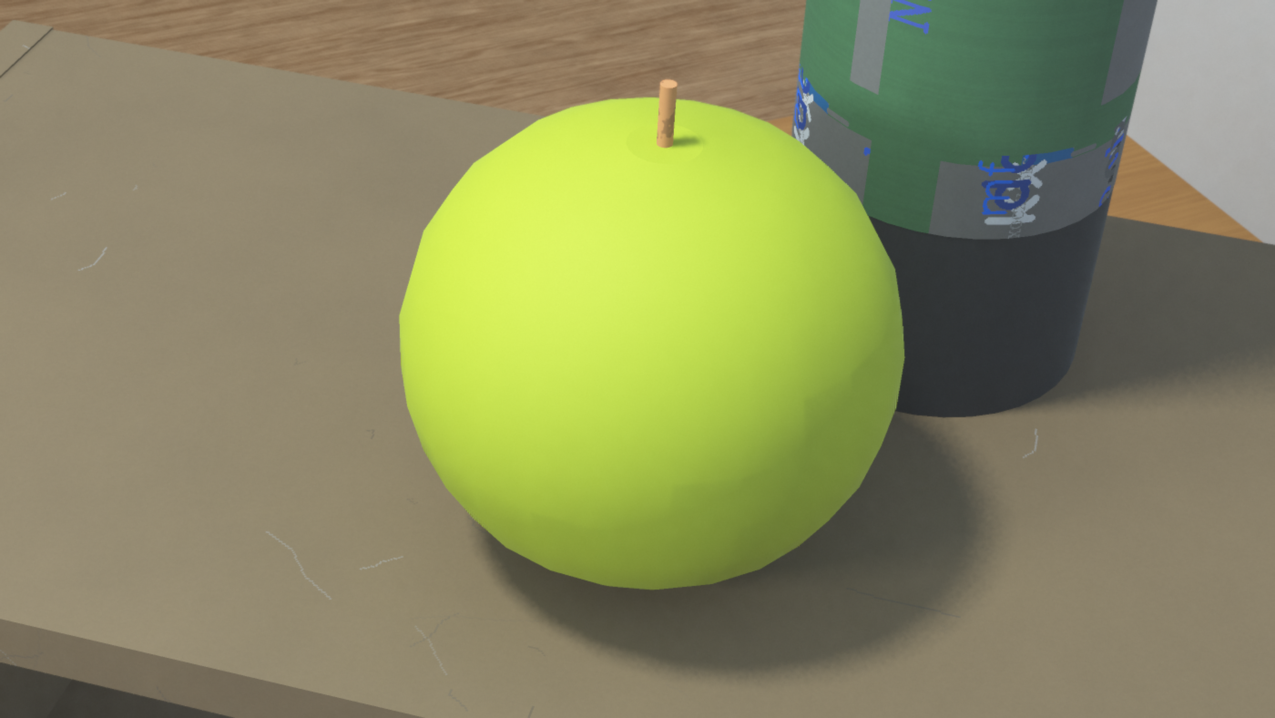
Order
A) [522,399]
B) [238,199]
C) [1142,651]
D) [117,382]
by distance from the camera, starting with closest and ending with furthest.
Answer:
[522,399] → [1142,651] → [117,382] → [238,199]

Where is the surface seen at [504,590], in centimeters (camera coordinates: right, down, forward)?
(-2.2, 3.8, 32.2)

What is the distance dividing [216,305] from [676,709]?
0.439ft

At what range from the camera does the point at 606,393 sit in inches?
10.91

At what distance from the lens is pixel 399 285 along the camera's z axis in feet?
1.276

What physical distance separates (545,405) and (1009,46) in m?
0.100

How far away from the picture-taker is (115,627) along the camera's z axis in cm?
31.1

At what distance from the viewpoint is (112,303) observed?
1.245 ft

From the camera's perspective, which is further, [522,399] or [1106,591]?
[1106,591]

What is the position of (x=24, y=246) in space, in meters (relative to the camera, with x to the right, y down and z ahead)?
(-0.123, -0.023, 0.393)

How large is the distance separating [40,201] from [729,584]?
0.175 metres

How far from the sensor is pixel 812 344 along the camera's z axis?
0.283 meters

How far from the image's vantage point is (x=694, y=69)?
8.930 feet

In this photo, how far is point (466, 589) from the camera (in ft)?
1.056

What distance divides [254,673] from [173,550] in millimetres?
32

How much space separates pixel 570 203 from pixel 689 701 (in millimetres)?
80

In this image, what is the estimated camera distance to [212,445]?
34.8cm

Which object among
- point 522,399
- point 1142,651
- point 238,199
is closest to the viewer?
point 522,399

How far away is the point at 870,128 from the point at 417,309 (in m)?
0.088

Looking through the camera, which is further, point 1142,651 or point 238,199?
point 238,199

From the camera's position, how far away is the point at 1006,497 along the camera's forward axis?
347mm

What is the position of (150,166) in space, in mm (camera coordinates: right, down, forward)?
(-104, -41, 419)

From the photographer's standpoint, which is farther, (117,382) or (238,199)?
(238,199)
